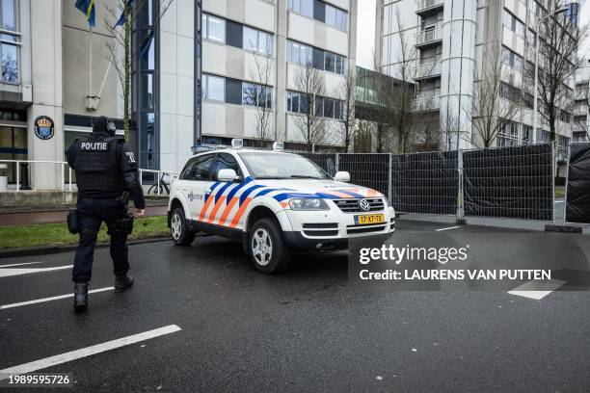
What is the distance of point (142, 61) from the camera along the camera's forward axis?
2033cm

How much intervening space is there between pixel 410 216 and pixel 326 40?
1911cm

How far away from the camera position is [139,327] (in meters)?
3.70

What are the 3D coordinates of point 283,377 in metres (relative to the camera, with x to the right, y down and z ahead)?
(-0.08, 1.23, 2.79)

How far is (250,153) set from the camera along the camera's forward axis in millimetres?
6750

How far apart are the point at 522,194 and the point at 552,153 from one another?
113 centimetres

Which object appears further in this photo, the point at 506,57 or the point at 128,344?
the point at 506,57

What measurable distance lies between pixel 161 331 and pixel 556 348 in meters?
3.27

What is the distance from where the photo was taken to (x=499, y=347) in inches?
128

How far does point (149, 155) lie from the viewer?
67.3 feet

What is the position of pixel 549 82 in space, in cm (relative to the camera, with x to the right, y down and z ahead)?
(989, -445, 1591)

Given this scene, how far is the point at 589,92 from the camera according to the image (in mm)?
22906

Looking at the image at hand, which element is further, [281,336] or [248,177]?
[248,177]

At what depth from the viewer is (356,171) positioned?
13445 millimetres

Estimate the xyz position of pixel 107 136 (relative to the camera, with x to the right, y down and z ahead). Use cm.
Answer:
(-209, -67, 455)

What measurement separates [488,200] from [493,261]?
460 cm

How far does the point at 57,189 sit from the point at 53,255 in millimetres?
10135

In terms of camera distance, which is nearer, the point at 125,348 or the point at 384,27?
the point at 125,348

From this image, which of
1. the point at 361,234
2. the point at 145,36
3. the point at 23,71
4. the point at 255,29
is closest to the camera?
the point at 361,234

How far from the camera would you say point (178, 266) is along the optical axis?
6.21 metres

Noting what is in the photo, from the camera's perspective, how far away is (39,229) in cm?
893

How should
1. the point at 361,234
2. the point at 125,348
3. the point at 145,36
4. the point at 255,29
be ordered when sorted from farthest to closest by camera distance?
the point at 255,29
the point at 145,36
the point at 361,234
the point at 125,348

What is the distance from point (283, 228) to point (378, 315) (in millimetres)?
1756
